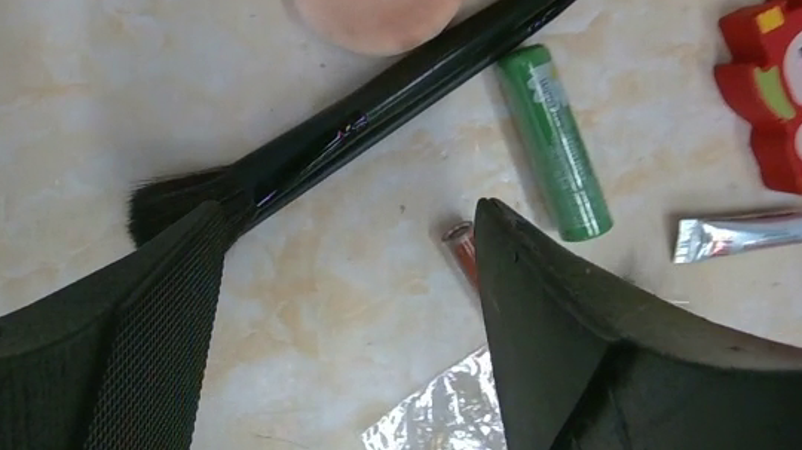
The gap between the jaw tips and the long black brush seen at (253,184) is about 67 mm.
